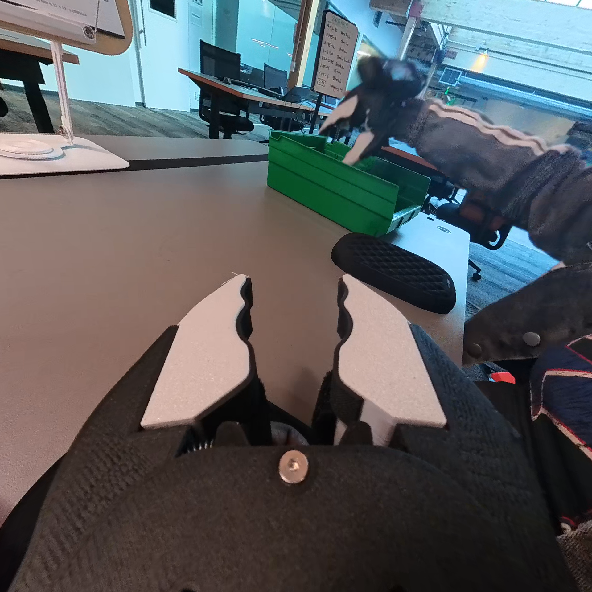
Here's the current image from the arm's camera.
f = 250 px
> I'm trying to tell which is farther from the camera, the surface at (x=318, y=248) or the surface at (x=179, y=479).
surface at (x=318, y=248)
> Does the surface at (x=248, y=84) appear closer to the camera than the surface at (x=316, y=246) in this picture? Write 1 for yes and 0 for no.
0
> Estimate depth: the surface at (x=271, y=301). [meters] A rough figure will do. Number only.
0.26
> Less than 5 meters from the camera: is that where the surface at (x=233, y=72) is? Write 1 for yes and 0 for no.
1
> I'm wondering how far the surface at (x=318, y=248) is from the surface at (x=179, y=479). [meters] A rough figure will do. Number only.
0.36
